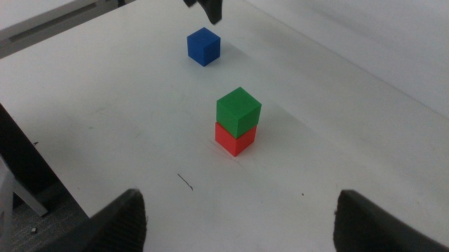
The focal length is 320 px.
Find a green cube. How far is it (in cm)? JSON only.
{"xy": [239, 107], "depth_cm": 47.8}
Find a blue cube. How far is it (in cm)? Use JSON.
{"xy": [203, 40], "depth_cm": 65.1}
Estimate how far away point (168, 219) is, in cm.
48.1
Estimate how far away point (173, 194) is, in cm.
50.5
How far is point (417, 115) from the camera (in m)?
0.63
